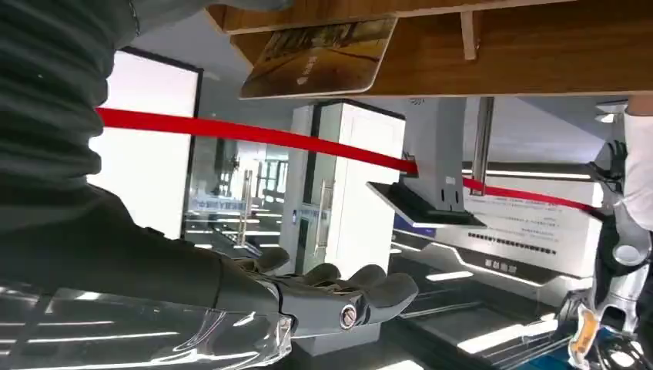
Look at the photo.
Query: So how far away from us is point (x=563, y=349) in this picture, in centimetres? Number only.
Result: 416.0
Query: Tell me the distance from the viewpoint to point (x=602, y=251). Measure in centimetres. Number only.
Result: 146.0
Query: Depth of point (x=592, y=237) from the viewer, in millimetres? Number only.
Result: 5947
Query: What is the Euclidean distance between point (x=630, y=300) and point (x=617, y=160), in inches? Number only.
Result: 22.9
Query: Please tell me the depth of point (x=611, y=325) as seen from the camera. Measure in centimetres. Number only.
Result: 143.6
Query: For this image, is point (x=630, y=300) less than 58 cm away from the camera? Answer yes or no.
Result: No
